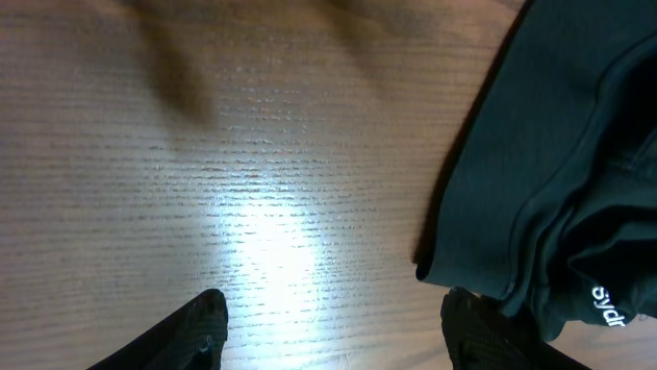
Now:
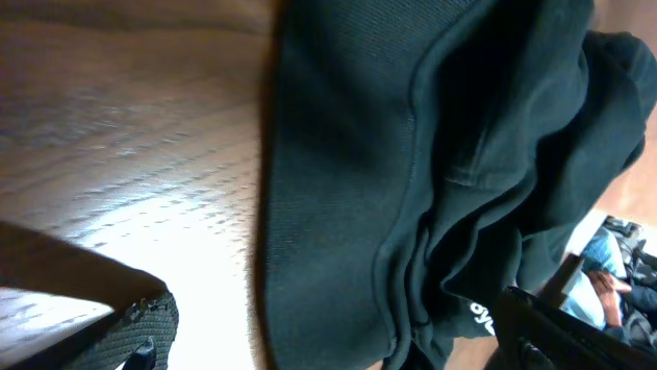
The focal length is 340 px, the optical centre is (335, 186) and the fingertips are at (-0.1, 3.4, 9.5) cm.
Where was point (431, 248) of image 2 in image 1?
[570, 225]
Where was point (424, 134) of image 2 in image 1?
[600, 118]
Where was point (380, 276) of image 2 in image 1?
[520, 227]
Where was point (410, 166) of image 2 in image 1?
[580, 137]
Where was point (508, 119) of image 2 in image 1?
out of view
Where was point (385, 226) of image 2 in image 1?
[543, 178]
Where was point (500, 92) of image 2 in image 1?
out of view
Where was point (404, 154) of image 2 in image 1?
[578, 127]
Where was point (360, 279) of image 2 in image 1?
[504, 219]
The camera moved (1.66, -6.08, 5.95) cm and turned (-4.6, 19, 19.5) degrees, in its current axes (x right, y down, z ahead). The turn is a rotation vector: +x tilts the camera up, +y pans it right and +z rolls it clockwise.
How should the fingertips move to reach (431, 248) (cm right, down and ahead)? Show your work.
In image 1: (570, 225)
Lens distortion: small
With the camera's turn undone = (570, 225) rotated by (4.6, -19, -19.5) degrees = (428, 143)
Shift in y = 143 - 248 = -105 px
Pixels from centre = 143 - 186 = -43 px
Depth = (focal length · move down - pixels from centre · move ahead) / shift = (340 · (-6.08) - (-43) · 5.95) / (-105) = (-2067.2 - (-255.85)) / (-105) = -1811.35 / (-105) = 17.3 cm
Right of the camera = (x - centre x) · depth / focal length = (431 - 335) · 17.3 / 340 = 4.9 cm
Down from the camera = (y - centre y) · depth / focal length = (248 - 186) · 17.3 / 340 = 3.2 cm
Offset = (right, down, depth) - fingertips = (4.9, 3.2, 17.3) - (-0.1, 3.4, 9.5) = (5.0, -0.2, 7.8) cm
Would closing now pinch that exact spot? no
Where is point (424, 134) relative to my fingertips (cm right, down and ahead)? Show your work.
In image 1: (600, 118)
Lens distortion: small
With the camera's turn undone = (600, 118) rotated by (4.6, -19, -19.5) degrees = (423, 46)
Shift in y = 46 - 134 = -88 px
Pixels from centre = 46 - 186 = -140 px
Depth = (focal length · move down - pixels from centre · move ahead) / shift = (340 · (-6.08) - (-140) · 5.95) / (-88) = (-2067.2 - (-833)) / (-88) = -1234.2 / (-88) = 14.0 cm
Right of the camera = (x - centre x) · depth / focal length = (424 - 335) · 14.0 / 340 = 3.7 cm
Down from the camera = (y - centre y) · depth / focal length = (134 - 186) · 14.0 / 340 = -2.1 cm
Offset = (right, down, depth) - fingertips = (3.7, -2.1, 14.0) - (-0.1, 3.4, 9.5) = (3.8, -5.5, 4.5) cm
Would closing now pinch that exact spot? no
